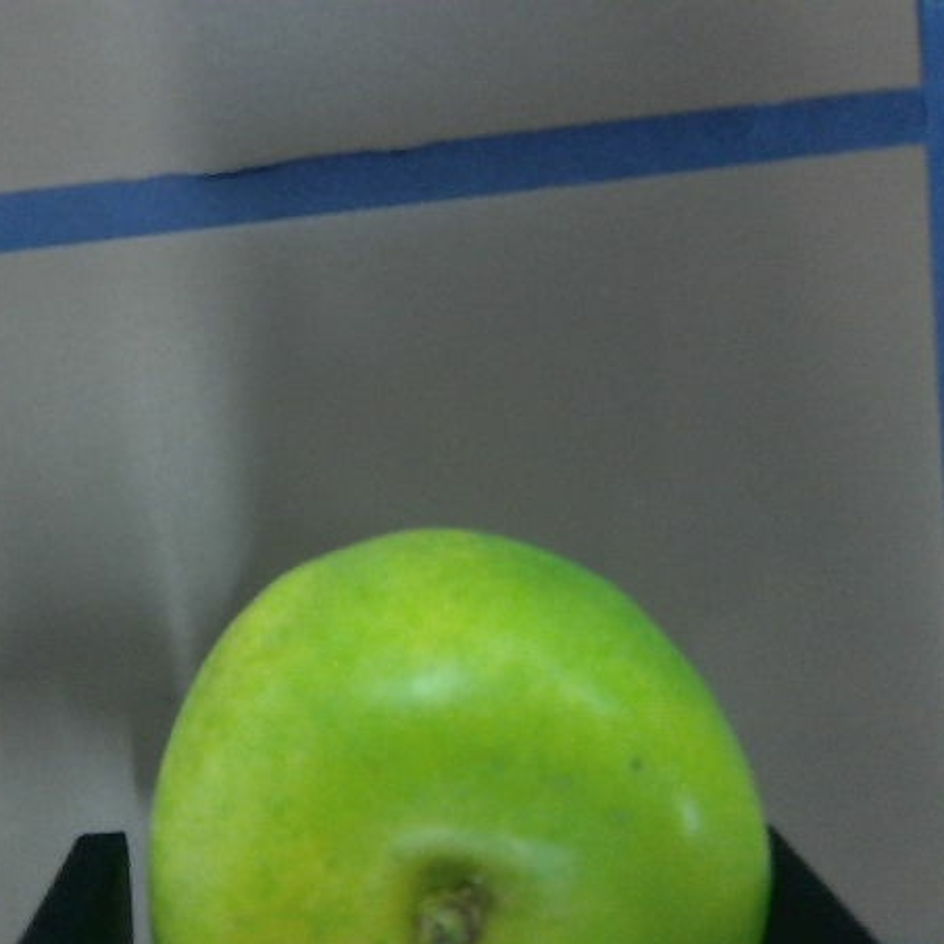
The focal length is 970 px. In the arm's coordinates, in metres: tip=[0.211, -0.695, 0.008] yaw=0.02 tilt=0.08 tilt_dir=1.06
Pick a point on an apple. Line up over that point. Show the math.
Apple: at (457, 784)
Going straight down, the gripper lands at: (418, 850)
Gap right in the image ≈ 0.000 m
Gap up in the image ≈ 0.024 m
Image right, in the arm's axes = (cos(yaw), sin(yaw)) = (cos(0.02), sin(0.02)) = (1.000, 0.020)
Image up, in the arm's axes = (-sin(yaw), cos(yaw)) = (-0.020, 1.000)
Move = gap right × image right + gap up × image up = 0.000 × (1.000, 0.020) + 0.024 × (-0.020, 1.000) = (0.000, 0.024) m
Goal = tip + move = (0.211, -0.695) + (0.000, 0.024) = (0.211, -0.671) m
Distance to move = √(0.000² + 0.024²) = 0.024 m
Lined up already (within 0.02 m)? 0.024 ≥ 0.02, so no
